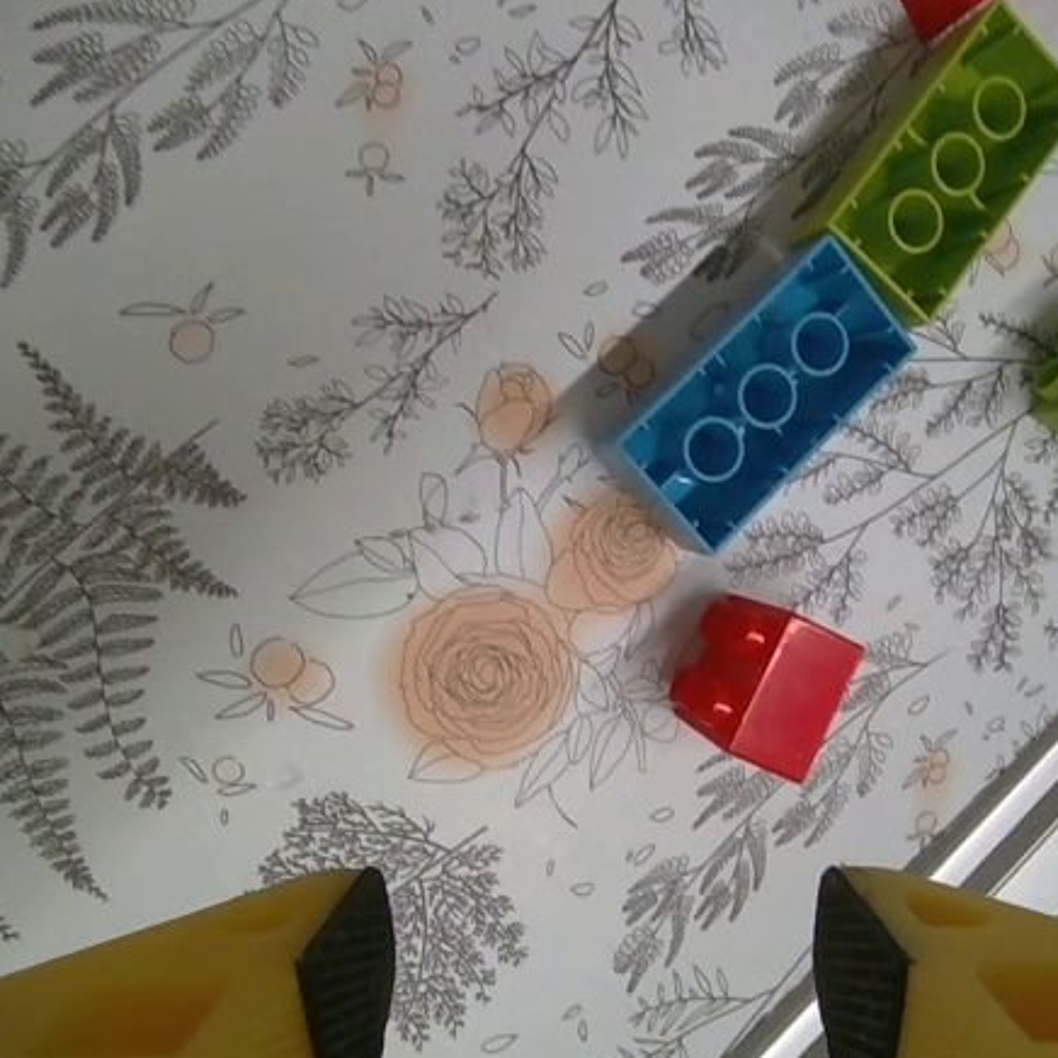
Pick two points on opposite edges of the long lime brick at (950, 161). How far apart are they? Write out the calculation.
True span ≈ 3.1 cm
Edges: (899, 124), (1013, 206)
Span in pixels = sqrt((1013 - 899)^2 + (206 - 124)^2) = 140 px
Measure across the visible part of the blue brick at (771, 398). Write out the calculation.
True span ≈ 3.1 cm
Edges: (714, 341), (818, 446)
Span in pixels = sqrt((818 - 714)^2 + (446 - 341)^2) = 148 px
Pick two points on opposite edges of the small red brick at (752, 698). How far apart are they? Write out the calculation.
True span ≈ 3.1 cm
Edges: (727, 751), (793, 613)
Span in pixels = sqrt((793 - 727)^2 + (751 - 613)^2) = 153 px
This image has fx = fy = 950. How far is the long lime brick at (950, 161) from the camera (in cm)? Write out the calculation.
Depth = focal length * true span / span in pixels = 950 * 3.1 / 140 = 21.0 cm
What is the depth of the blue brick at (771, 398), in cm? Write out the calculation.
Depth = focal length * true span / span in pixels = 950 * 3.1 / 148 = 19.9 cm
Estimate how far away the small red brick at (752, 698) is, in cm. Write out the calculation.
Depth = focal length * true span / span in pixels = 950 * 3.1 / 153 = 19.2 cm
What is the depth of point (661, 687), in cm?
21.7
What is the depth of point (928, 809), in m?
0.238
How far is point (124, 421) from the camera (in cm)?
18.4
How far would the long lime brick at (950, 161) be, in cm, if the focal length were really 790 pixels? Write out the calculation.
Depth = focal length * true span / span in pixels = 790 * 3.1 / 140 = 17.5 cm
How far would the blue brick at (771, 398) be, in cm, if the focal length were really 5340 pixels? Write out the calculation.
Depth = focal length * true span / span in pixels = 5340 * 3.1 / 148 = 111.9 cm
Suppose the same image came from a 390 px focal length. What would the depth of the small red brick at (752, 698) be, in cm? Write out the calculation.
Depth = focal length * true span / span in pixels = 390 * 3.1 / 153 = 7.9 cm
